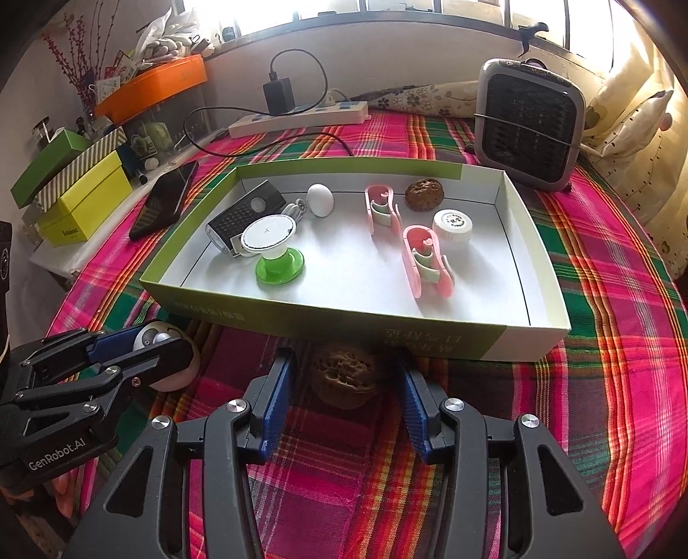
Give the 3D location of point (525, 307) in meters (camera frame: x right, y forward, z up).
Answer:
(0.111, 0.132, -0.011)

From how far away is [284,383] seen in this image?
9.5 centimetres

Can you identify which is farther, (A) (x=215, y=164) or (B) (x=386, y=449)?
(A) (x=215, y=164)

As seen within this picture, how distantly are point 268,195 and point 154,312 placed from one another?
130mm

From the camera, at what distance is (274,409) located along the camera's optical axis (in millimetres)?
79

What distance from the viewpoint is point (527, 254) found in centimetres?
13.6

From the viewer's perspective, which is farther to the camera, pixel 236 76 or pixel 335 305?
pixel 236 76

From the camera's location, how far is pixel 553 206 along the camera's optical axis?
0.632 feet

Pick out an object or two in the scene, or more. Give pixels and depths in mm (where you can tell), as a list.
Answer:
- white power strip (297, 118): 372 mm
- grey mesh-fronted fan heater (528, 133)
- black perforated bike light (241, 214): 183 mm
- brown pitted walnut (424, 194): 177 mm
- white egg-shaped plug (320, 200): 188 mm
- white ridged cap (451, 225): 155 mm

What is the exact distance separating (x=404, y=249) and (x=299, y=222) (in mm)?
89

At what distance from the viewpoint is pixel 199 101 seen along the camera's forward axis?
0.434 metres

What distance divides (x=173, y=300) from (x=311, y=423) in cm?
10.8

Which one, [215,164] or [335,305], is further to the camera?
[215,164]

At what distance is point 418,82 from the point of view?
374 mm

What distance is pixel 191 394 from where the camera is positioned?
124 millimetres

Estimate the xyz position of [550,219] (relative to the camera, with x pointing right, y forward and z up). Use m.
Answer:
(0.195, 0.184, 0.065)

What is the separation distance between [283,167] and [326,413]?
0.649 feet

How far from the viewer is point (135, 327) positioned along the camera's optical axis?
0.412ft
